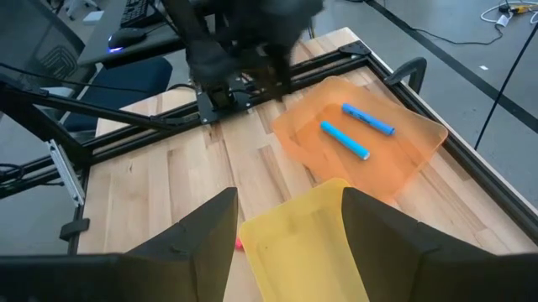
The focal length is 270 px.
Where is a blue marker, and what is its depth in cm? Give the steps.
Location: (359, 150)
Edges: (321, 122), (368, 157)
Size in the image = √((368 - 321)² + (157 - 122)²) = 59 px
Real size ≈ 12.0 cm
Depth = focal length × real size / size in the image = 270 × 12.0 / 59 = 54.9 cm
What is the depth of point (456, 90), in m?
1.622
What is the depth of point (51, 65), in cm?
133.8
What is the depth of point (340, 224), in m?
0.451
